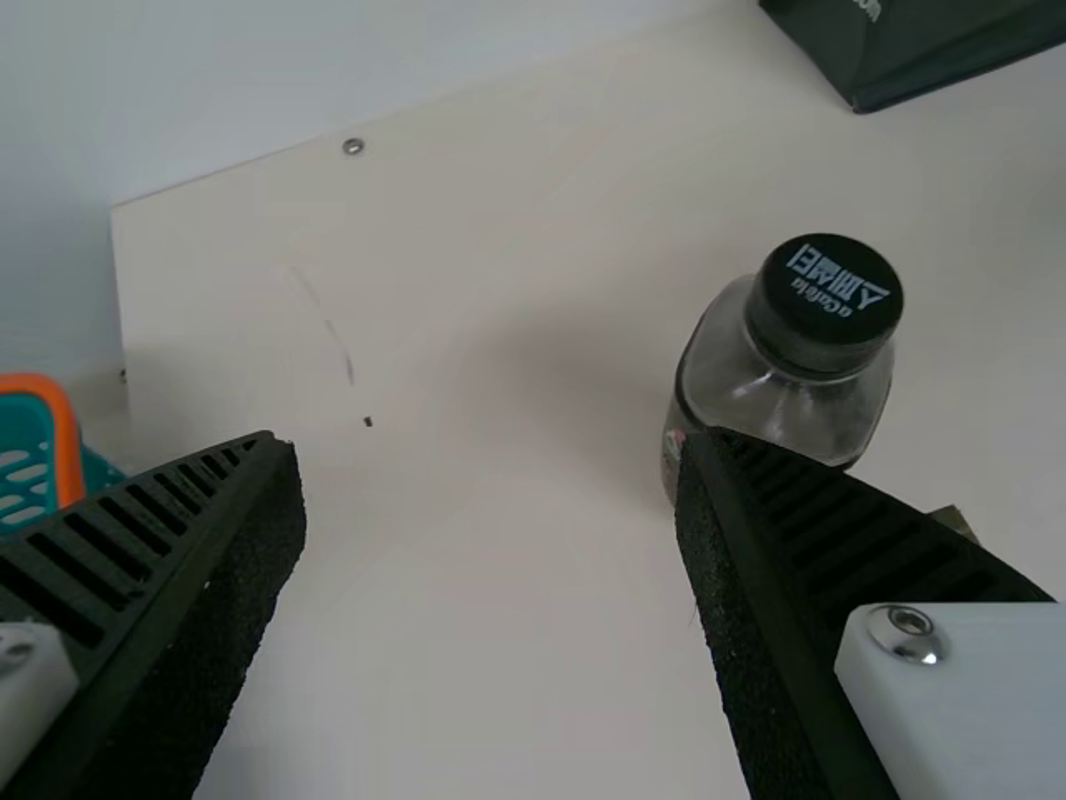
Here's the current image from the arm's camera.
### Suppose the robot wants the bottle @ (787, 359) to leave its view as fast as possible. Should it rotate the camera right or left?
Options: left | right
left

### Of the two upright gridlines in a rule-of-thirds overlay, which one, right or left, is closer to the bottle @ (787, 359)?
Options: left | right
right

### Suppose the arm on whichever side of the frame is closer handles the dark cap @ (823, 312). Is that the right-side arm?
Options: no | yes
yes

